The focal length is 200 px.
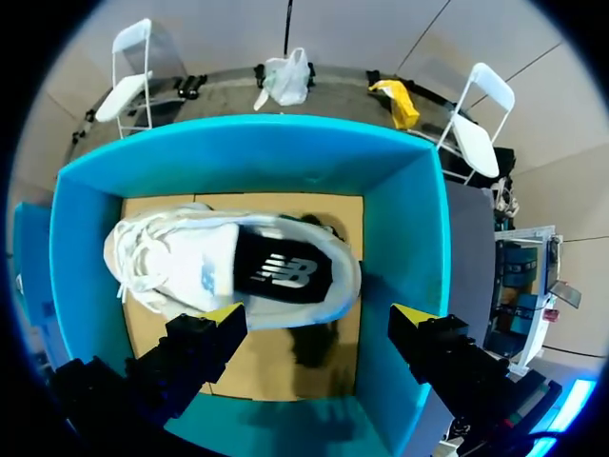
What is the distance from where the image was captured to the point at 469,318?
0.28 metres

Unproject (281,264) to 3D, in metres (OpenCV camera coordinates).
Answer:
(-0.034, 0.028, 0.183)

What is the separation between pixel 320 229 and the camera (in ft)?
0.45

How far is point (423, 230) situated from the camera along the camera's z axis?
0.13 m

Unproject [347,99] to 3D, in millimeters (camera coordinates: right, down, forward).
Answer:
(203, -917, 1132)

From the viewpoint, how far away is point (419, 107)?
1.26 meters

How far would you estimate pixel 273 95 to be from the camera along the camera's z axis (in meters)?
1.01

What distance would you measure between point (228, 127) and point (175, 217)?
0.07m

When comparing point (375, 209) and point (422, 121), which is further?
point (422, 121)

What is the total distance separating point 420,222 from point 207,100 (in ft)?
4.90

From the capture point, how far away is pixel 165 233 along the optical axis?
0.389 ft

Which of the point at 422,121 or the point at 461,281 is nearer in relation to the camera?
the point at 461,281

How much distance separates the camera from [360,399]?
202 mm

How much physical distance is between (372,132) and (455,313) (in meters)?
0.33

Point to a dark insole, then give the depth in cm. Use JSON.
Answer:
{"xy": [286, 271], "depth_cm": 18.3}

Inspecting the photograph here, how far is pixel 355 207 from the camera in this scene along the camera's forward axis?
0.796ft

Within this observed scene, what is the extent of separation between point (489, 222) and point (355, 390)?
1.305ft

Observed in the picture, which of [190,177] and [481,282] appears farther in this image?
[481,282]
